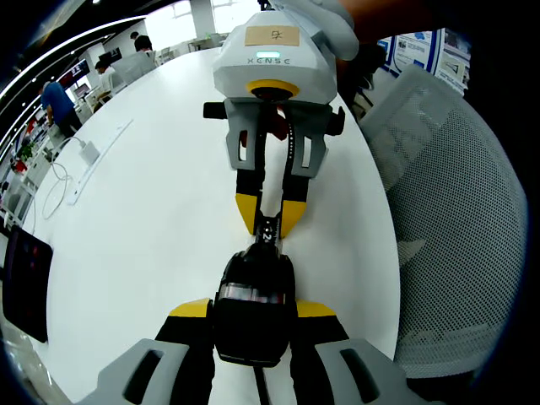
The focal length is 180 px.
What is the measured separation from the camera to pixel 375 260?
6.59 inches

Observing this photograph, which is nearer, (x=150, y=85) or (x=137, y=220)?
(x=137, y=220)

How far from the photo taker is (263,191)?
0.715 ft

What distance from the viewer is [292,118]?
0.128 metres

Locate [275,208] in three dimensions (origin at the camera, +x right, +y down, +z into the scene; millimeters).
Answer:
(18, -6, 205)

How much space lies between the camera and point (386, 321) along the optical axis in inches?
5.16

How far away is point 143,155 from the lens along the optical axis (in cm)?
27.4

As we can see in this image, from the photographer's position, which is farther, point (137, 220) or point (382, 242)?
point (137, 220)

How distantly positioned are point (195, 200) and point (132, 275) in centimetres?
12.5

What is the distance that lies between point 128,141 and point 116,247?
27.1cm

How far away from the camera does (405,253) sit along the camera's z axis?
181mm

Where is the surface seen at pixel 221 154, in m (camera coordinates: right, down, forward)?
(-0.057, -0.088, 0.255)

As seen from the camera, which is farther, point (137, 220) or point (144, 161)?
point (144, 161)

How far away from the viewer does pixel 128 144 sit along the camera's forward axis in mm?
304

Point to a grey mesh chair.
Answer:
[447,211]

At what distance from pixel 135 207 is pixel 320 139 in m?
0.249

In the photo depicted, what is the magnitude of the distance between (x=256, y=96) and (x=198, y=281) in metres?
0.169

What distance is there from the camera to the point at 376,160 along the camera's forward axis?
0.263 m
